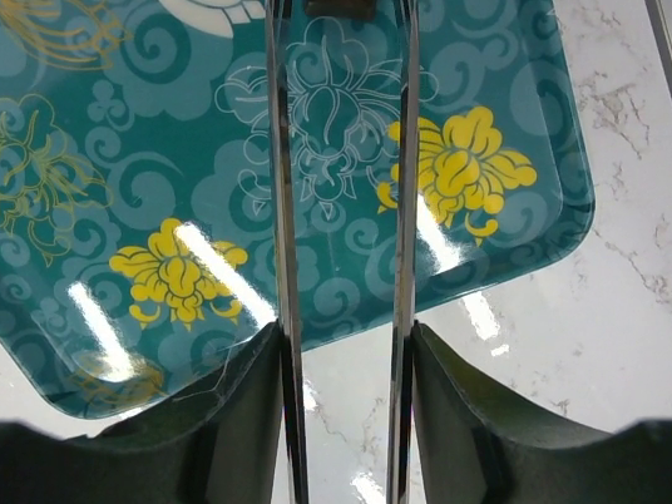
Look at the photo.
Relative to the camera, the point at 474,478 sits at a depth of 6.6 centimeters.
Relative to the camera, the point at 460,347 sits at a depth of 23.6 centimeters.
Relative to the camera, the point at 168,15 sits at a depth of 18.8 centimeters.
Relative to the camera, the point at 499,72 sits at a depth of 18.9 centimeters.
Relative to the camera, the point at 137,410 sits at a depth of 23.8 centimeters.
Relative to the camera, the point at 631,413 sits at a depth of 24.4 centimeters.
